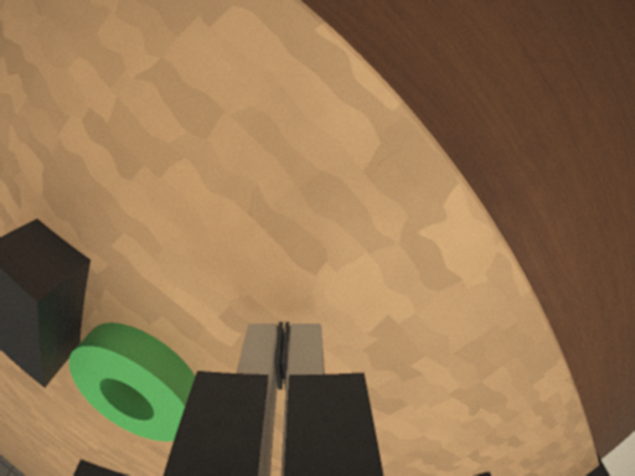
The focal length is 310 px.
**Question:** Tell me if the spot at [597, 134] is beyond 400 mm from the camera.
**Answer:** yes

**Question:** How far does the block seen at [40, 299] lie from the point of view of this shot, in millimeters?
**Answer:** 78

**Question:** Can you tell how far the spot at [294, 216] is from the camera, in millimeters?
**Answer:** 104

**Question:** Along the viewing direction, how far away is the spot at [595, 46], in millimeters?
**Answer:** 572

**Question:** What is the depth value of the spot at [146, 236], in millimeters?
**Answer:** 106

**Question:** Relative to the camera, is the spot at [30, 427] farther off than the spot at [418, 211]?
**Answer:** yes

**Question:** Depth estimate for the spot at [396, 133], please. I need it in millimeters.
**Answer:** 93

